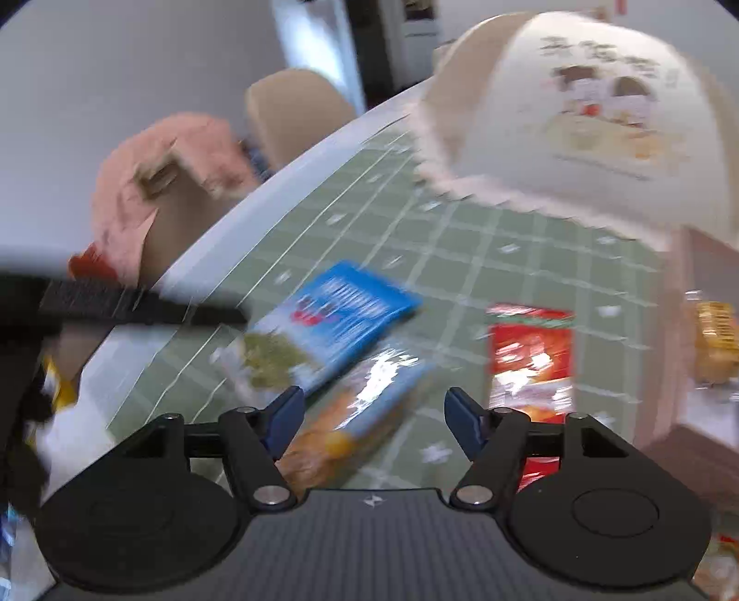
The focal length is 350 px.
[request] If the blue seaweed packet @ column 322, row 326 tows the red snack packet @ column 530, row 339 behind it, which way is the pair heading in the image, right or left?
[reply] left
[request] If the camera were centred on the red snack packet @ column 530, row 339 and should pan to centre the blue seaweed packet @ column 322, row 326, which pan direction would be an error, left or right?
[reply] right
